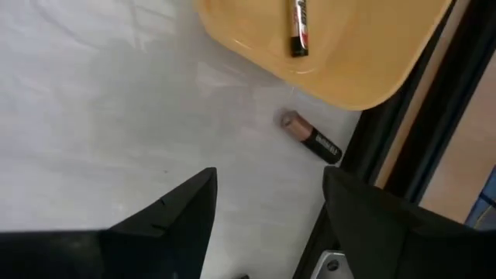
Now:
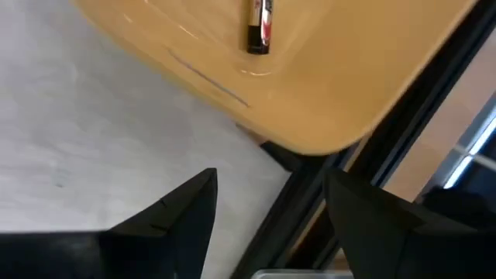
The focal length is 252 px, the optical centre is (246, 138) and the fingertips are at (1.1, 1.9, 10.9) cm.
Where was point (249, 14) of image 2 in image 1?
[290, 28]
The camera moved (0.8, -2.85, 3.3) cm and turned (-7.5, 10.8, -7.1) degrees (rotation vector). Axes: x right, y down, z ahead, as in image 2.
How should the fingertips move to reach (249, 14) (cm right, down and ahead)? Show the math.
Match in image 1: (290, 28)
Lens distortion: small
Without the rotation = (290, 28) rotated by (7.5, -10.8, 7.1) degrees = (259, -7)
Shift in y = -7 - 14 = -21 px
Pixels from centre = -7 - 138 = -145 px
Depth = (focal length * move down - pixels from centre * move ahead) / shift = (252 * (-2.85) - (-145) * 3.3) / (-21) = (-718.2 - (-478.5)) / (-21) = -239.7 / (-21) = 11.4 cm
Right of the camera = (x - centre x) * depth / focal length = (249 - 246) * 11.4 / 252 = 0.1 cm
Down from the camera = (y - centre y) * depth / focal length = (14 - 138) * 11.4 / 252 = -5.6 cm
From the fingertips = (right, down, depth) - fingertips = (0.1, -5.6, 11.4) - (1.1, 1.9, 10.9) = (-1.0, -7.5, 0.5) cm
Between the fingers? no
